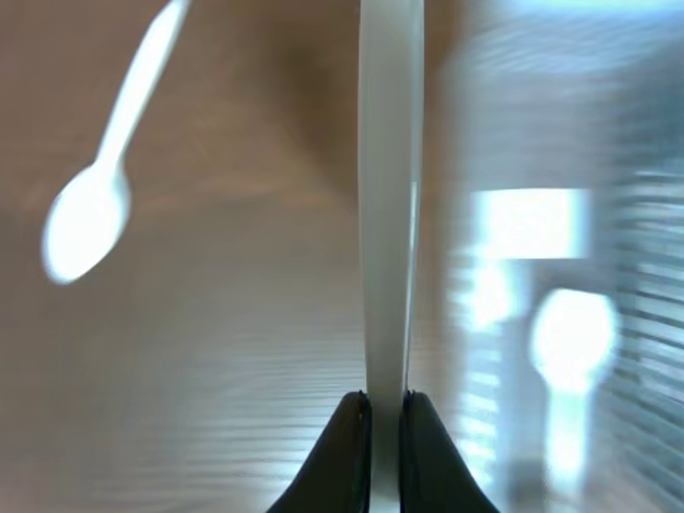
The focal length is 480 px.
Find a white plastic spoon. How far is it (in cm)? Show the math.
Location: (87, 216)
Endpoints: (55, 282), (174, 44)
Span in pixels = √((174 − 55)² + (282 − 44)²) = 266 px
True span ≈ 15.8 cm
Depth = focal length × true span ÷ span in pixels = 480 × 15.8 ÷ 266 = 28.5 cm
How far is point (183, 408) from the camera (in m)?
0.29
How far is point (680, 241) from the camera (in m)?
0.34
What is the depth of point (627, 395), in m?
0.34
